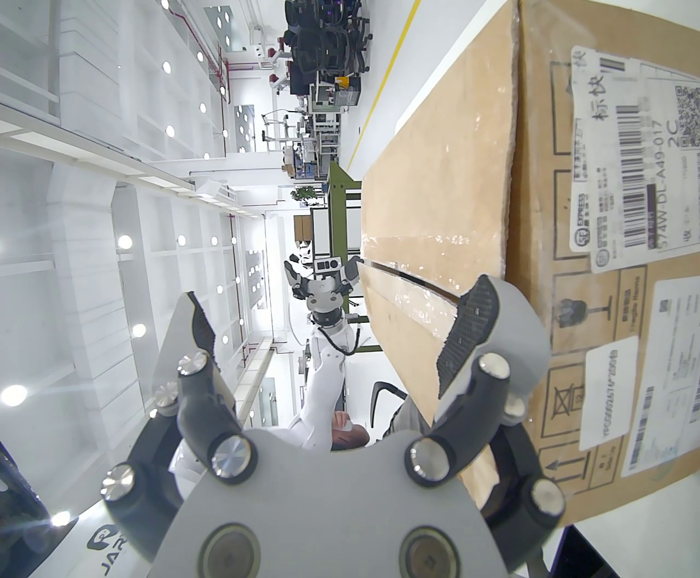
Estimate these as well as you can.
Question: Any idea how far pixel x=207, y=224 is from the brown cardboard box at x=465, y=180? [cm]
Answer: 698.6

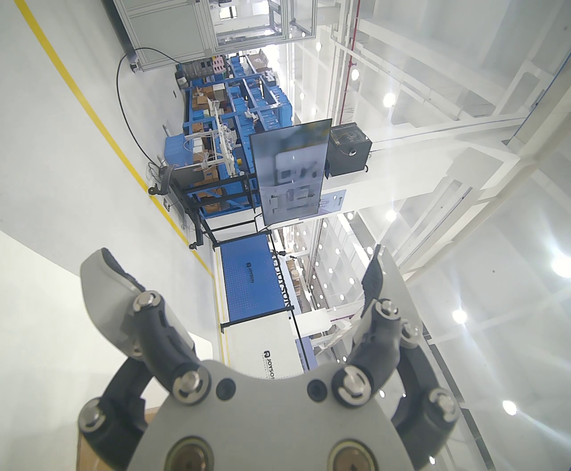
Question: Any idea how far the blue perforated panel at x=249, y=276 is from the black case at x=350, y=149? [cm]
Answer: 259.0

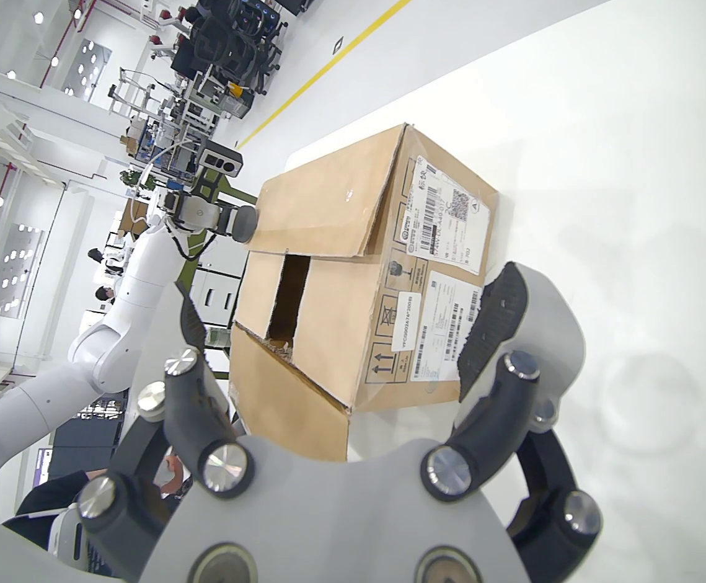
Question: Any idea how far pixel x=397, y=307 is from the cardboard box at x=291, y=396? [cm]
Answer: 14.5

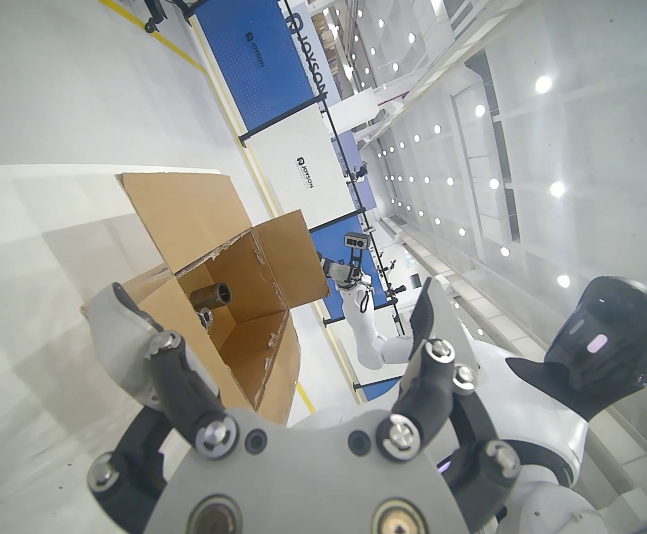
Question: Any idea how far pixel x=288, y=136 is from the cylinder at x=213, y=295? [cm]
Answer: 302.0

